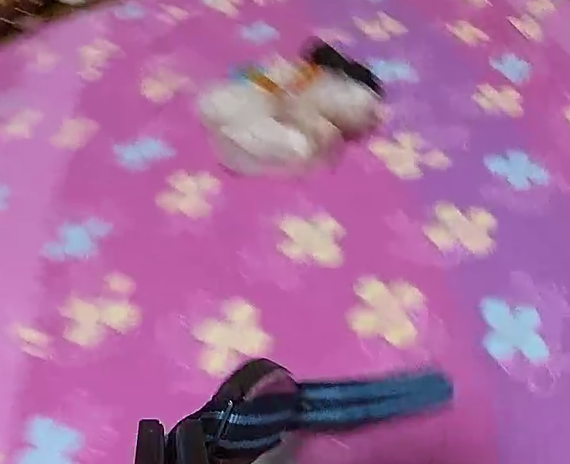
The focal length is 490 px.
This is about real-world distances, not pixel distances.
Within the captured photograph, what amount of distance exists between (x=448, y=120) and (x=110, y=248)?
25.9 cm

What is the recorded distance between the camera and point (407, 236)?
28.2 cm

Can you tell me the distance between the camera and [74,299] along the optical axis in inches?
11.19

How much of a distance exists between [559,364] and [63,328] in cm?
28.1

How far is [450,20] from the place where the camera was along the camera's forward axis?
45.9 cm

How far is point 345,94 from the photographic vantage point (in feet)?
1.077

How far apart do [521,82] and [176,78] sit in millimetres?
311

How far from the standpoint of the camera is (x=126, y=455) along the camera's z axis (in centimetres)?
21.3

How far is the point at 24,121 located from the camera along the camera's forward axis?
457mm

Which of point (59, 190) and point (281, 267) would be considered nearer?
point (281, 267)

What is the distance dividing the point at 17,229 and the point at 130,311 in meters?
0.144

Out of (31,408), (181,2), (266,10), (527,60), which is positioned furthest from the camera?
(181,2)

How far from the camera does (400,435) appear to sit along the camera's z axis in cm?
20.6

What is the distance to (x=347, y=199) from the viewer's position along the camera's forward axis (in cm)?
30.8

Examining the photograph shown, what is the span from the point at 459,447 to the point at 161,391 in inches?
5.90

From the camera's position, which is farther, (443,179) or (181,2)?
(181,2)

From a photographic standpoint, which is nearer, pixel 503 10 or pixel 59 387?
pixel 59 387

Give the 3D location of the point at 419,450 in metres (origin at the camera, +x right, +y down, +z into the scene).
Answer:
(0.065, 0.093, 0.200)

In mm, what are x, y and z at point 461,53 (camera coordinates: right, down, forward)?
(168, -164, 413)

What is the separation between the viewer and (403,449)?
0.662 feet

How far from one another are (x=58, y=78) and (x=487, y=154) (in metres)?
0.452

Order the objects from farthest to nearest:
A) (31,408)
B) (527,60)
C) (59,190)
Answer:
1. (527,60)
2. (59,190)
3. (31,408)

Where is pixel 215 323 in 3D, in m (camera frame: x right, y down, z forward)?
(-0.037, 0.049, 0.260)
